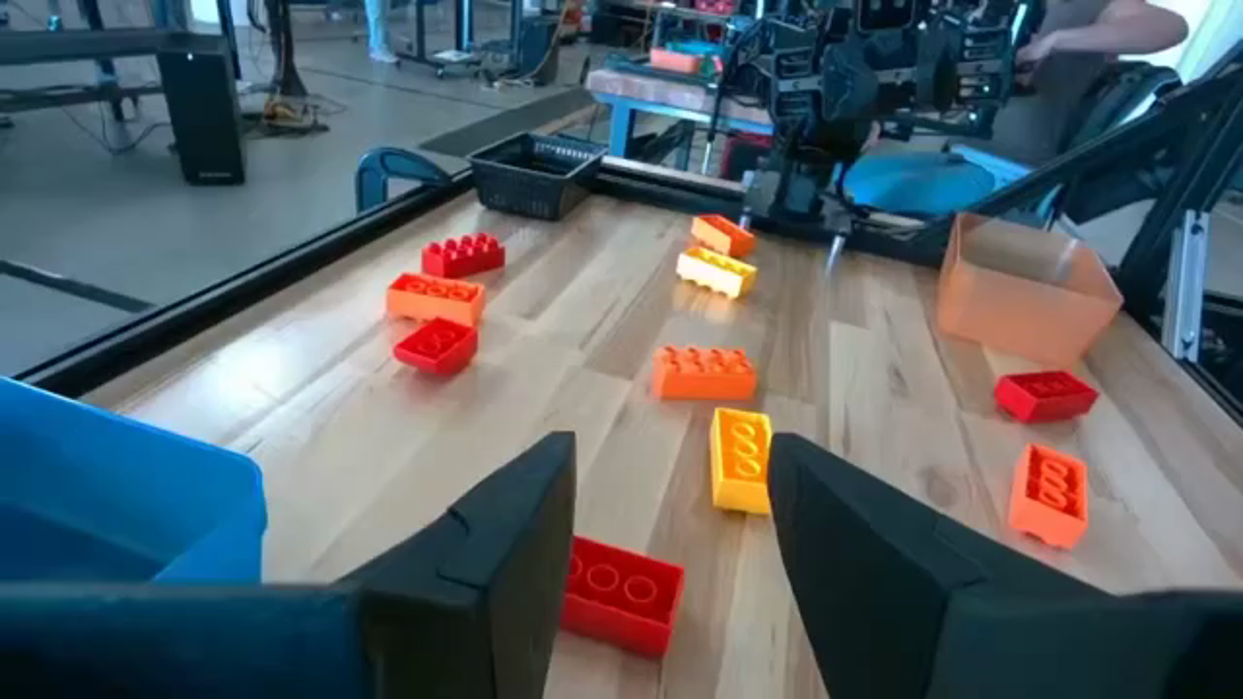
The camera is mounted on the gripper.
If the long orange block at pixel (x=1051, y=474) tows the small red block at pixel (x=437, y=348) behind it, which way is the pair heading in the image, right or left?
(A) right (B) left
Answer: A
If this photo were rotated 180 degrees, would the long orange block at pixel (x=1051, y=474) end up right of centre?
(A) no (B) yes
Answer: A
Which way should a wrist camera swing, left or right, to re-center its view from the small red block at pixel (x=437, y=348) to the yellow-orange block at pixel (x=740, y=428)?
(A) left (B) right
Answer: B
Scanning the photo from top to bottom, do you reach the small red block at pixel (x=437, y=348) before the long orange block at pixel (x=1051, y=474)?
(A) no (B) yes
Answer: B
